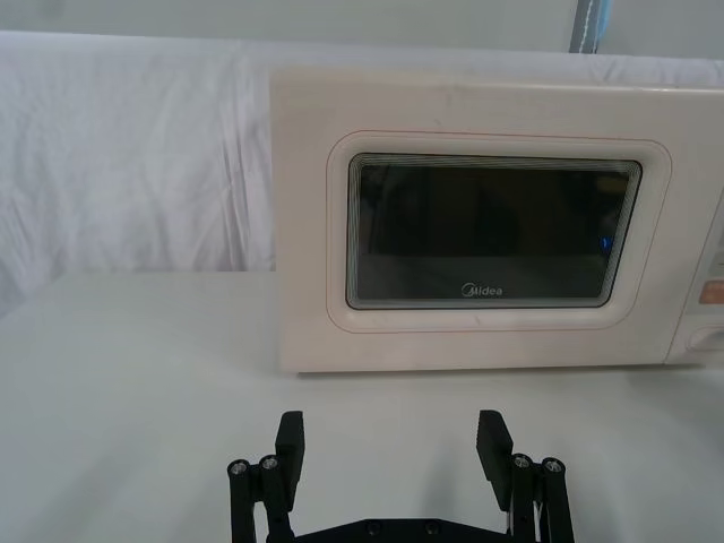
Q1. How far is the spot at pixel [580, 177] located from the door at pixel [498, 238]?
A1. approx. 3.0 inches

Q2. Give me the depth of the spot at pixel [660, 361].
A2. approx. 16.7 inches

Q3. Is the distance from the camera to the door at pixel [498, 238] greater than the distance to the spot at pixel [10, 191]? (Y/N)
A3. N

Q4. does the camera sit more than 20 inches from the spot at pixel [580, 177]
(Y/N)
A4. N

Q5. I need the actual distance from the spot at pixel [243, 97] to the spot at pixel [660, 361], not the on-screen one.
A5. approx. 23.2 inches

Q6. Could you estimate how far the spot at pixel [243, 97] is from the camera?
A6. approx. 24.3 inches

